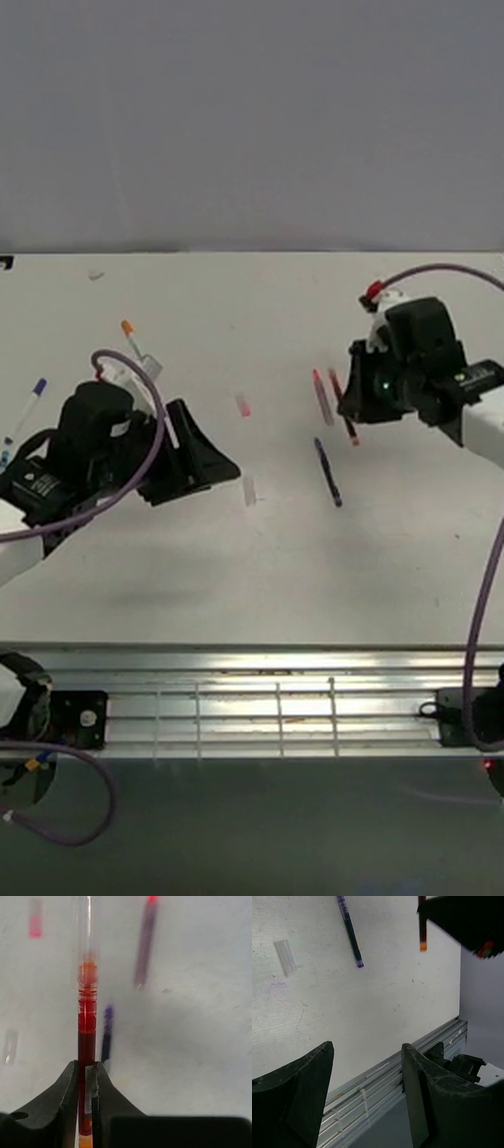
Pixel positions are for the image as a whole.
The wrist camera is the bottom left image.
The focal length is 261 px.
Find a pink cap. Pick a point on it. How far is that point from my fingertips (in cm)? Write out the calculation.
Where the fingertips would meet: at (86, 1068), depth ~ 14.9 cm
Pink cap: at (36, 926), depth ~ 28.6 cm
Forward = object depth - fingertip depth = 28.6 - 14.9 = 13.7 cm
Right of the fingertips ~ -6.2 cm
Down from the fingertips ~ -14.2 cm
Total distance = sqrt(forward**2 + right**2 + down**2) = sqrt(13.7**2 + (-6.2)**2 + (-14.2)**2) = 20.7 cm
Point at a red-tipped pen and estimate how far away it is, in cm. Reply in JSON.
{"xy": [145, 936], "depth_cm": 25.4}
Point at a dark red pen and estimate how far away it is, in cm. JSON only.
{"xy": [86, 1016], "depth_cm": 13.4}
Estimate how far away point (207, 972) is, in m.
0.243
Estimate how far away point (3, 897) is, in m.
0.294
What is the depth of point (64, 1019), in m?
0.290
